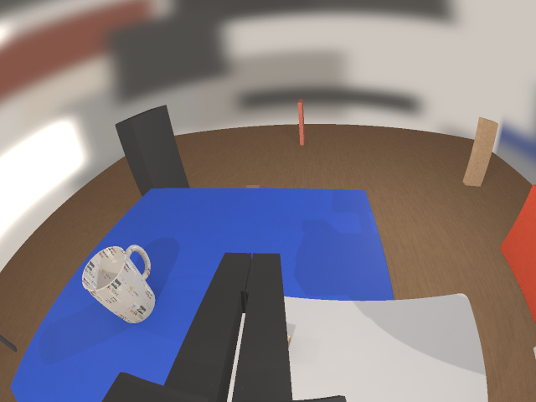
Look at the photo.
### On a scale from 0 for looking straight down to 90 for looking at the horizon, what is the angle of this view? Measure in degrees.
56°

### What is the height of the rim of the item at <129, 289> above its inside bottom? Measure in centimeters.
8.7 centimeters

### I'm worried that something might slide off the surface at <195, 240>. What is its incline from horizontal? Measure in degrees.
0°

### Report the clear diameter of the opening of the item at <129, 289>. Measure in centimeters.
7.6 centimeters

